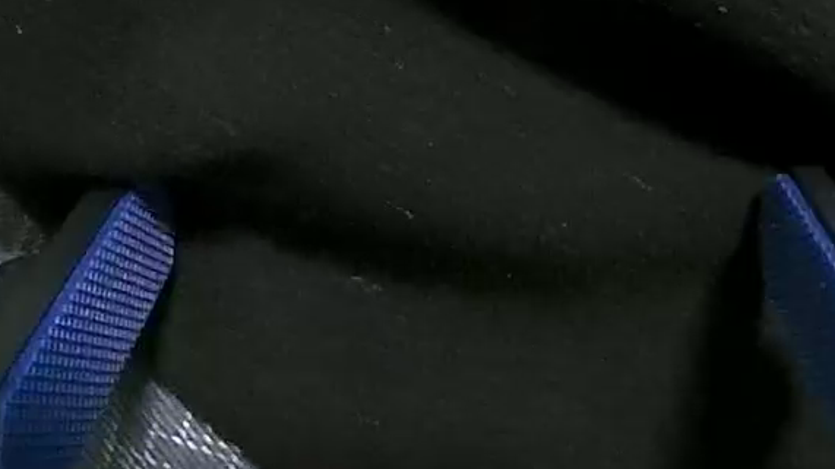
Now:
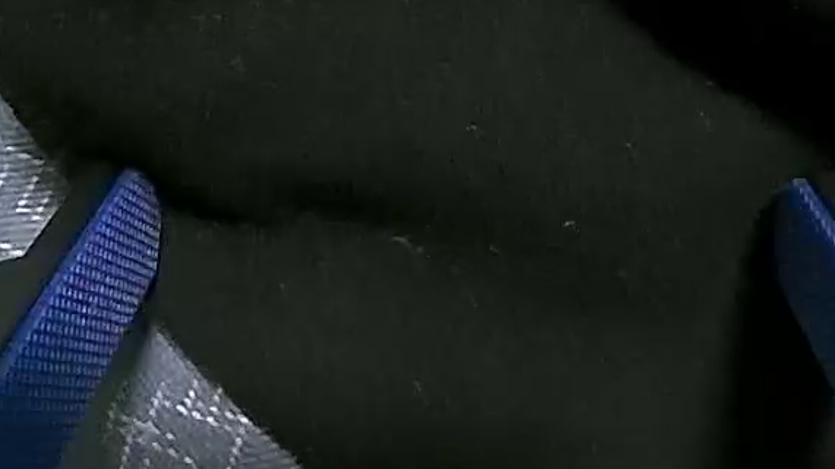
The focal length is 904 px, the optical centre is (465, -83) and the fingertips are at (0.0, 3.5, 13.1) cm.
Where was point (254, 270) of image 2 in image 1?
[247, 300]
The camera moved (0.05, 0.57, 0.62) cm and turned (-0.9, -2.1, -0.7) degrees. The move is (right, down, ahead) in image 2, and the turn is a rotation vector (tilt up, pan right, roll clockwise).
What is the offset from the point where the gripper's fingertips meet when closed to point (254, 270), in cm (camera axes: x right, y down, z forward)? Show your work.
In image 1: (247, 300)
Lens distortion: too large to triangulate
Depth by eye ≈ 11.8 cm
Right of the camera ≈ -3.0 cm
Down from the camera ≈ 5.0 cm
Offset = (right, down, depth) - fingertips = (-3.0, 5.0, 11.8) - (0.0, 3.5, 13.1) = (-3.0, 1.5, -1.3) cm
Would closing now pinch that exact spot? maybe
